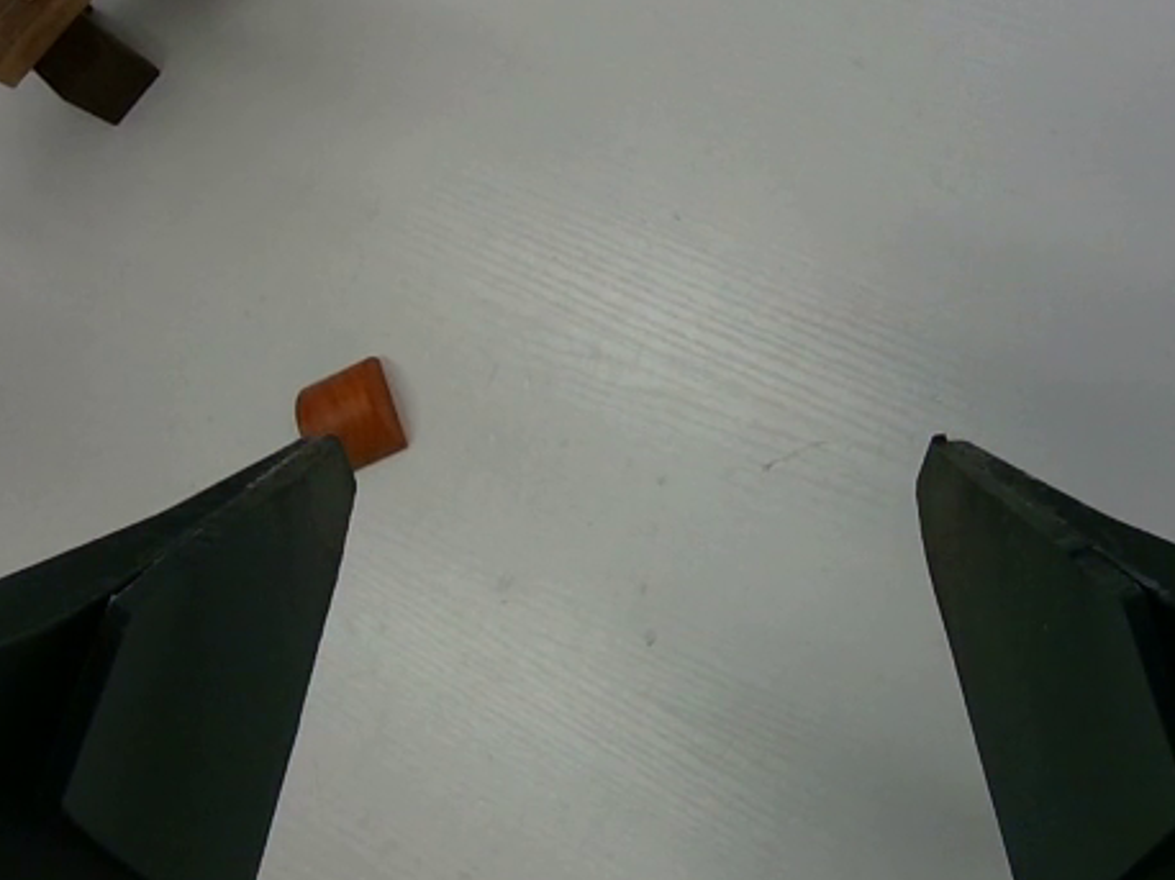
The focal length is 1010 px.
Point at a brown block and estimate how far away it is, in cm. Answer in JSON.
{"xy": [347, 406], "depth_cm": 35.2}
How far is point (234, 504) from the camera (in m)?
0.111
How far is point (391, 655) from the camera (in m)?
0.347
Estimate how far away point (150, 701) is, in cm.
9.0
